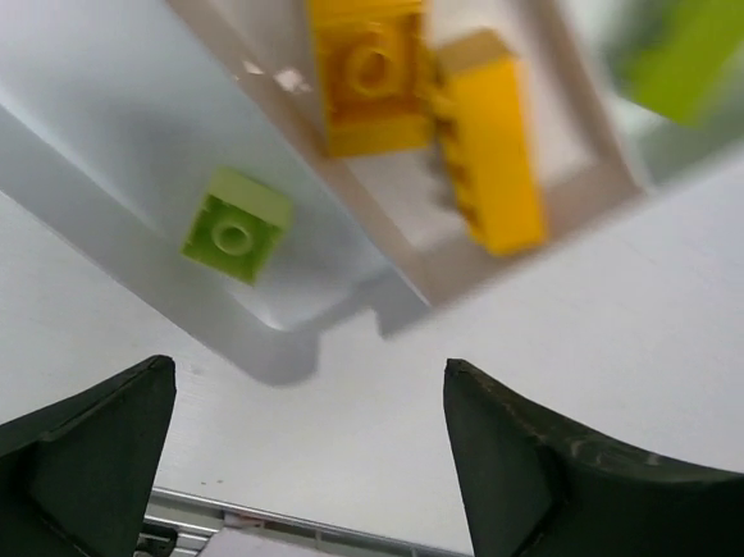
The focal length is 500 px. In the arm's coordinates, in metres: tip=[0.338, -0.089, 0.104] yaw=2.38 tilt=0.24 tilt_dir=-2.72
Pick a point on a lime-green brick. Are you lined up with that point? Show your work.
Lime-green brick: pixel (241, 220)
Going straight down, the gripper lands at: (296, 235)
Offset right in the image ≈ -0.020 m
Offset up in the image ≈ 0.017 m
Image right, in the arm's axes = (cos(yaw), sin(yaw)) = (cos(2.38), sin(2.38)) = (-0.724, 0.690)
Image up, in the arm's axes = (-sin(yaw), cos(yaw)) = (-0.690, -0.724)
Move = offset right × image right + offset up × image up = -0.020 × (-0.724, 0.690) + 0.017 × (-0.690, -0.724) = (0.003, -0.026) m
Goal = tip + move = (0.338, -0.089) + (0.003, -0.026) = (0.341, -0.115) m
Distance to move = √(0.003² + (-0.026)²) = 0.026 m
Lined up (within 0.02 m)? 0.026 ≥ 0.02, so no
